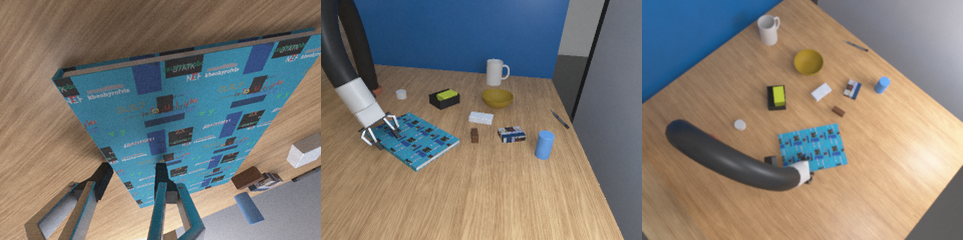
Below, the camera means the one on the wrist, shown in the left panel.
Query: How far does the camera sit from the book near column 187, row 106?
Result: 3.9 in
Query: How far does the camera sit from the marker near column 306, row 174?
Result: 17.1 in
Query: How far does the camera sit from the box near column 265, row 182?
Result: 12.4 in
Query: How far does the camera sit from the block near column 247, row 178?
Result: 10.5 in
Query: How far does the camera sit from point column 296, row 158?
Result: 9.9 in
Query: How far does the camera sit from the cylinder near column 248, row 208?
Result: 15.4 in
